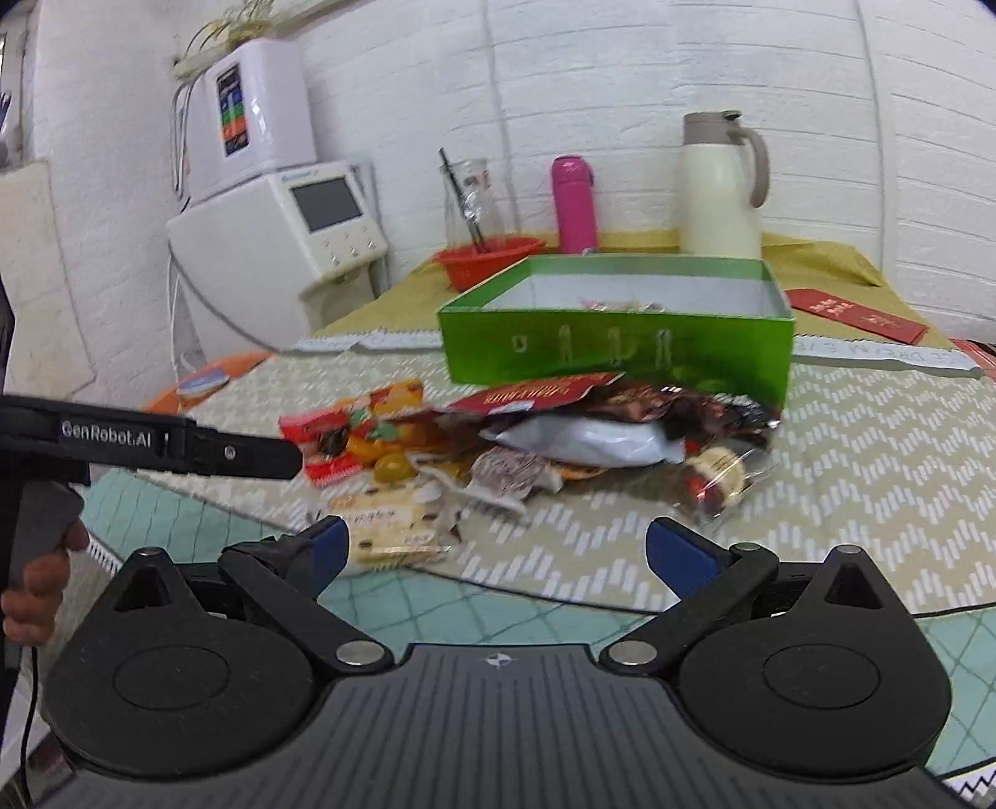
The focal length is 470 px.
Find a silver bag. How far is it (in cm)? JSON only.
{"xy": [579, 442], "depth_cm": 23.2}
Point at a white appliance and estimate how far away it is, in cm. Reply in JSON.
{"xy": [281, 231], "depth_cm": 68.5}
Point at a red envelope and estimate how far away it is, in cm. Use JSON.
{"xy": [853, 315], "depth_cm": 43.1}
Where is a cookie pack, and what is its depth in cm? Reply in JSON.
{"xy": [386, 526], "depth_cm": 23.0}
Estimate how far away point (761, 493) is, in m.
0.222
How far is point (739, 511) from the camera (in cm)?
21.5
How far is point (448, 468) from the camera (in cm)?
26.8
